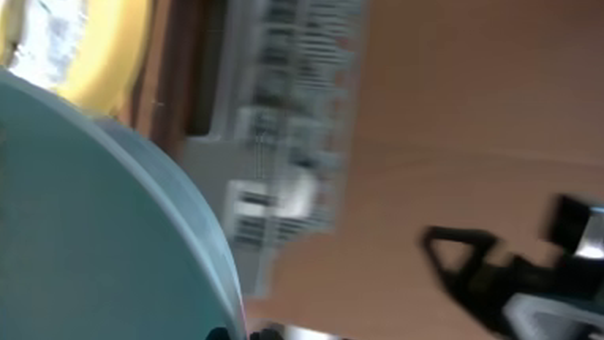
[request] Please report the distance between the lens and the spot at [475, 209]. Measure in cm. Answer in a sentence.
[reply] In this image, the depth of the spot at [475, 209] is roughly 100.8 centimetres.
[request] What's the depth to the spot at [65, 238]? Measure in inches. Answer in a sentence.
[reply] The distance from the camera to the spot at [65, 238] is 4.7 inches.
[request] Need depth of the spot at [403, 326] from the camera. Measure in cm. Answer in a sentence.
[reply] Along the camera's viewing axis, the spot at [403, 326] is 103.5 centimetres out.
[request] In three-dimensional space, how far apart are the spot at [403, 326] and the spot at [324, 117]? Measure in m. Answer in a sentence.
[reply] A string stretched from the spot at [403, 326] to the spot at [324, 117] would measure 0.440 metres.
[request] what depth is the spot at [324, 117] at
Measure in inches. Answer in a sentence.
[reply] The depth of the spot at [324, 117] is 37.2 inches.
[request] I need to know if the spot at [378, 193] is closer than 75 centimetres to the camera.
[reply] nope
